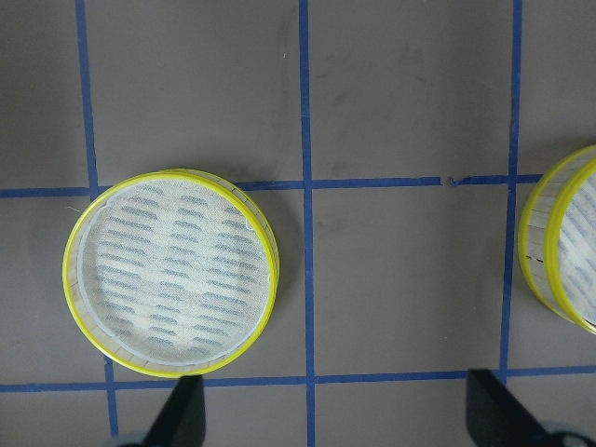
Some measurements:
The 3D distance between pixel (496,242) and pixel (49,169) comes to 52 cm.
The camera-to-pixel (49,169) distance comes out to 49 cm.
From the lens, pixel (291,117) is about 49 cm away.
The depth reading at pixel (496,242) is 51 cm.
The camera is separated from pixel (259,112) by 48 cm.
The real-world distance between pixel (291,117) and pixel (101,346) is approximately 32 cm.
